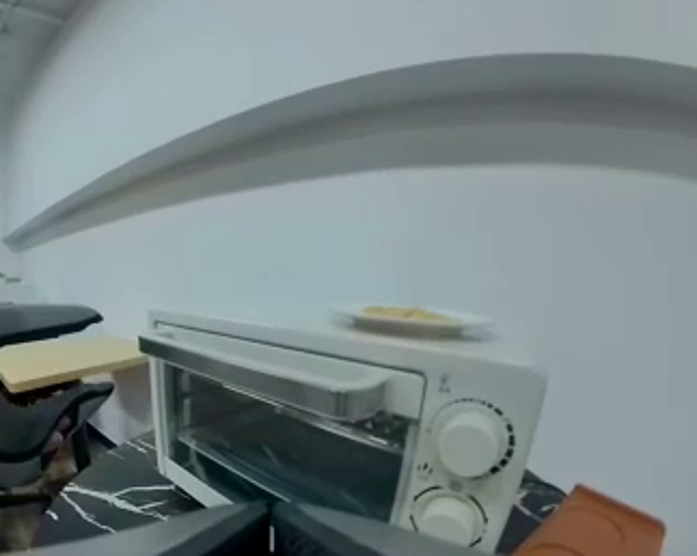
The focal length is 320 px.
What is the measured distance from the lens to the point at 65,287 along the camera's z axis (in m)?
1.658

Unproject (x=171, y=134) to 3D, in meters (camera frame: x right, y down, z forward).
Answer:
(-0.569, -0.510, 0.980)

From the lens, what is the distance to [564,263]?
66.6cm

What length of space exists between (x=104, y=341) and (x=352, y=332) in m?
1.518

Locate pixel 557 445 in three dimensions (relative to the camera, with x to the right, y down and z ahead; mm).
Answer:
(489, 348, 634)

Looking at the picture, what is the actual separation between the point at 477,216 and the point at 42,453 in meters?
0.815

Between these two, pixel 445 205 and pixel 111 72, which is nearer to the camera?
pixel 445 205

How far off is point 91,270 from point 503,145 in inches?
75.99

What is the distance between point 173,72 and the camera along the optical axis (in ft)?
3.291

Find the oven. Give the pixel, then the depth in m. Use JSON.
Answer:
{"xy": [339, 417], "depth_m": 0.187}

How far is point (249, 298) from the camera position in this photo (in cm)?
98.9

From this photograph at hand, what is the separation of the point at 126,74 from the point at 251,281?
1172 millimetres

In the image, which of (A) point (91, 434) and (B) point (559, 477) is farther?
(A) point (91, 434)

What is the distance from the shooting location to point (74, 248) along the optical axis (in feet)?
5.238

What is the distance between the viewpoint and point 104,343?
1.185 meters

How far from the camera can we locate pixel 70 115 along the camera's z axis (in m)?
1.449

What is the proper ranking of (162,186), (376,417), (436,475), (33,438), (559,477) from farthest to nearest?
(162,186) > (559,477) > (376,417) > (436,475) > (33,438)

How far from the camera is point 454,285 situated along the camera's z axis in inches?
29.78
